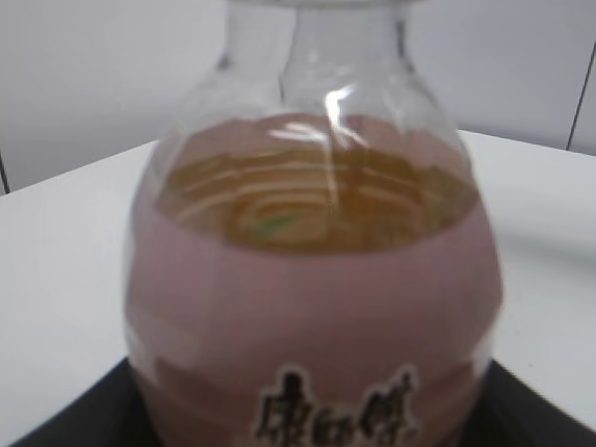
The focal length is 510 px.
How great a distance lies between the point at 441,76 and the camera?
564 mm

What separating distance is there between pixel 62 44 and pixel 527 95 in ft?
1.494

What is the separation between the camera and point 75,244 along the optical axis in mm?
339

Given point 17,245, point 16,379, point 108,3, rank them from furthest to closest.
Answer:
point 108,3 → point 17,245 → point 16,379

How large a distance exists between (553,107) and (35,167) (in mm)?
515

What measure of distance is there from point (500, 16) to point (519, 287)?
0.325 meters

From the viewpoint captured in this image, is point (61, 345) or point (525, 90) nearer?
point (61, 345)

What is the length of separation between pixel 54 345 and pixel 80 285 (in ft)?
0.169

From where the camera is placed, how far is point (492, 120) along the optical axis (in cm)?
55.6

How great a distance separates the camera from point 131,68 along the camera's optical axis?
1.697 feet

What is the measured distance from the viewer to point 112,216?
14.81 inches

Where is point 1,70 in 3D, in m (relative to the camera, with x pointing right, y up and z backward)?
(-0.255, 0.132, -0.440)

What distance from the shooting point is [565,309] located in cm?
29.6

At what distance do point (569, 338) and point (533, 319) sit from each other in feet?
0.063

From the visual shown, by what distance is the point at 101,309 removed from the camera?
0.288 m

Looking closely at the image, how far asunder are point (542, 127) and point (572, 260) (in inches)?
9.41

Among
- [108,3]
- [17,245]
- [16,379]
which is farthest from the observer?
[108,3]

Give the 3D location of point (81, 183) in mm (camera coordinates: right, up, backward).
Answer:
(-175, 32, -413)

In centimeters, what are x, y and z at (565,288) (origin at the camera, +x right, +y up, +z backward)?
(16.3, -3.9, -31.5)

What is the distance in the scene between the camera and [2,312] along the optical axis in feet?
0.905

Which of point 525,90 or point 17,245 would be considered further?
point 525,90

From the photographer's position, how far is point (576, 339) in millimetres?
274
